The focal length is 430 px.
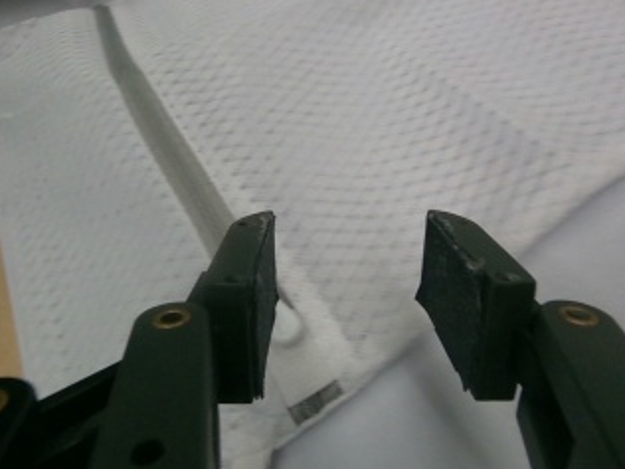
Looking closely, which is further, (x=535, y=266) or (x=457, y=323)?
(x=535, y=266)

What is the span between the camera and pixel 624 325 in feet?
0.397

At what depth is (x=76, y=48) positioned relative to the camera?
290 millimetres

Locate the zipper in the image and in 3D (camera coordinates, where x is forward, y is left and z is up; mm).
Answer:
(163,153), at (209, 72, 39)

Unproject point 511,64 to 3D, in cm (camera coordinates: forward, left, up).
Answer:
(17.6, -8.3, 7.1)

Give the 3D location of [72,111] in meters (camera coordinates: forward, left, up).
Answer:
(0.250, 0.138, 0.071)

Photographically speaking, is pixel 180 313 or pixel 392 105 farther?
pixel 392 105

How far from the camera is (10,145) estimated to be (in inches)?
9.92

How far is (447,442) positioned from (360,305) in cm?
4.8

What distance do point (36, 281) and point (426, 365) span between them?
170 mm

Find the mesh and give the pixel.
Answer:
(353, 194)

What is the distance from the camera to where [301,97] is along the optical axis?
199 millimetres

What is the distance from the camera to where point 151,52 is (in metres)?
0.258

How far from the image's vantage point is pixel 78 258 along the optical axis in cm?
19.1

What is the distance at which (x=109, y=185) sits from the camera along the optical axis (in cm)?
20.7

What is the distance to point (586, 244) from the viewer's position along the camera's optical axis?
135 millimetres

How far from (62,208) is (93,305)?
6.4cm

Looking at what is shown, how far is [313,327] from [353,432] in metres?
0.035
